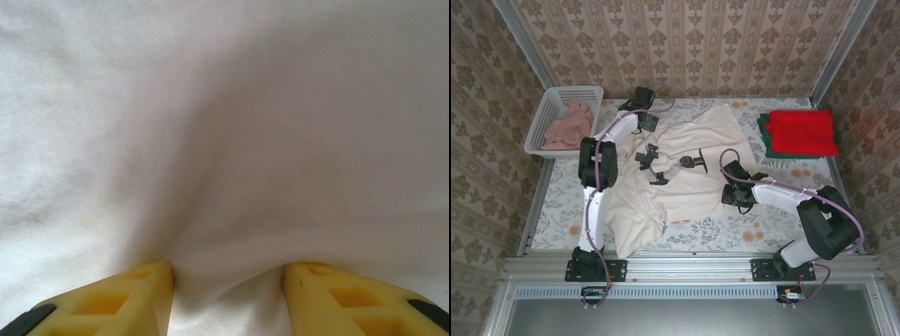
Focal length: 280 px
Prompt: What is the remaining forward travel for the fingers to reach the white cloth near (224, 140)? (Unit: inches) Return JSON.
Response: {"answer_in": 0.6}

Prompt: how much do we translate the arm in the plane perpendicular to the gripper's axis to target the white cloth near (224, 140)
(Unit: inches) Return JSON. Count right and down as positive.
Response: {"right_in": -0.1, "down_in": -1.7}

